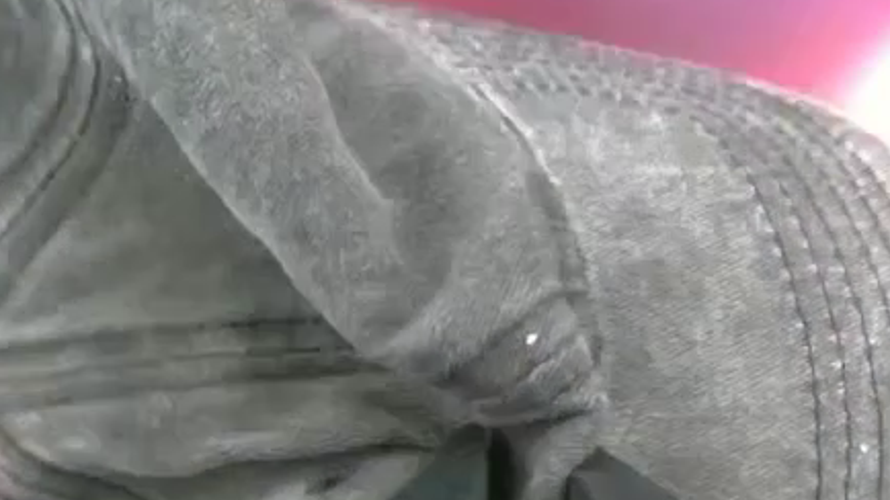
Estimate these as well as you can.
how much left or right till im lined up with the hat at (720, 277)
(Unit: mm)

Roughly 31mm to the right for the hat at (720, 277).

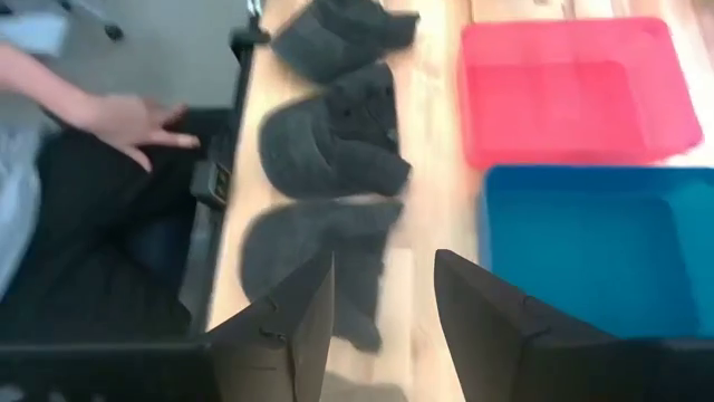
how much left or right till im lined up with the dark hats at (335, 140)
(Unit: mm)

Roughly 35mm to the left for the dark hats at (335, 140).

